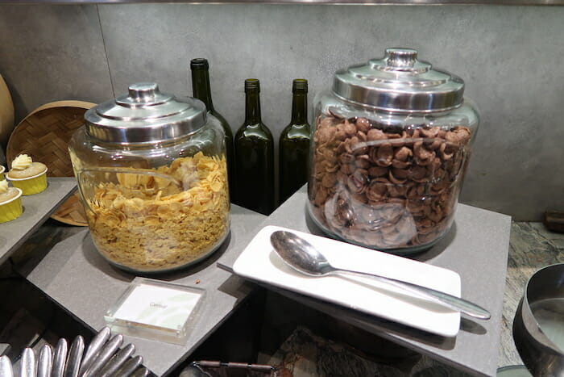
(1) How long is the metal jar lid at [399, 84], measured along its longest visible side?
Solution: About 14.3 cm
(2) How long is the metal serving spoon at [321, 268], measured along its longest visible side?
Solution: About 26.4 cm
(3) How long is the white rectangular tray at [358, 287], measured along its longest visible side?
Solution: About 24.9 cm
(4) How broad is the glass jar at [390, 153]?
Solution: About 22.7 cm
